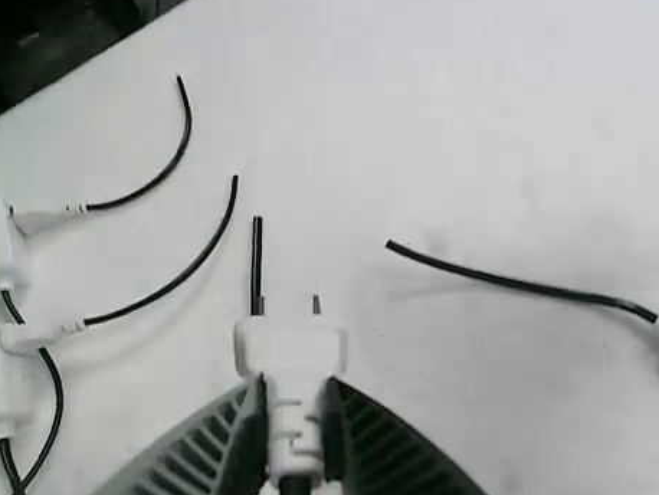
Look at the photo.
1. what is distance of the white two-prong plug at <289, 348> to the camera
[A] 13 centimeters [B] 19 centimeters [C] 28 centimeters
A
2. If you measured straight from pixel <202, 289> to the white two-prong plug at <289, 348> with a ruler, what would you get?
[A] 20 centimeters [B] 37 centimeters
A
3. how far away is pixel <603, 203> from the camera in this shot
[A] 8 centimeters [B] 4 centimeters [C] 32 centimeters [D] 16 centimeters
C
4. Give me the depth of pixel <118, 147>.
[A] 72 centimeters [B] 50 centimeters [C] 35 centimeters
C
5. So how far away from us is pixel <186, 97> in this picture?
[A] 36 centimeters [B] 67 centimeters
A
6. I wonder if pixel <537, 327> is further away from the camera than pixel <318, 389>.
[A] No [B] Yes
B
